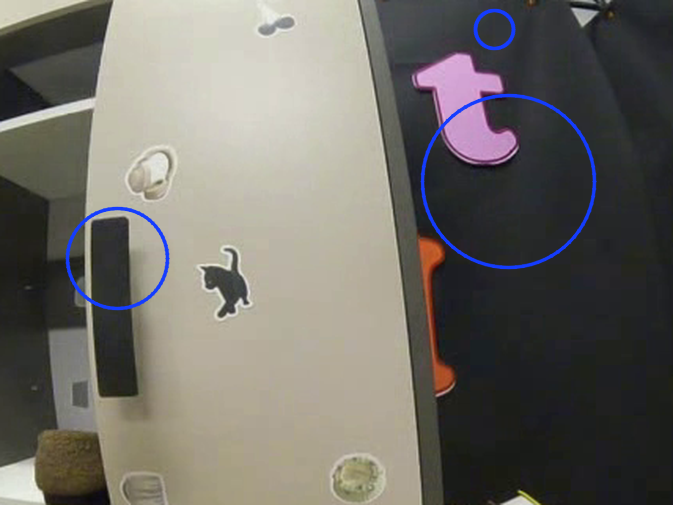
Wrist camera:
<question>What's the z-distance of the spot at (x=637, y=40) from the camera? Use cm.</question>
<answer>The camera is 88.9 cm from the spot at (x=637, y=40).</answer>
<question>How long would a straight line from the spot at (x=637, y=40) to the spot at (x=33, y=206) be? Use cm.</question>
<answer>That's roughly 125.2 cm.</answer>
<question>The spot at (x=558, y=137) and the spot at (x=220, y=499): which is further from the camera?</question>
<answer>The farther one is the spot at (x=558, y=137).</answer>
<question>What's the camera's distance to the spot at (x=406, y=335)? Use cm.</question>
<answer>The spot at (x=406, y=335) sits about 36.9 cm away.</answer>
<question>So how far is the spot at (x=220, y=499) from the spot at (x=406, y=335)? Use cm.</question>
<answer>approx 20.5 cm</answer>
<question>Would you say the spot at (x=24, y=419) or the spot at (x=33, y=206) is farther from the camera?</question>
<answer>The spot at (x=33, y=206) sits farther back.</answer>
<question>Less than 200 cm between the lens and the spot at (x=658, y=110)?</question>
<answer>Yes</answer>
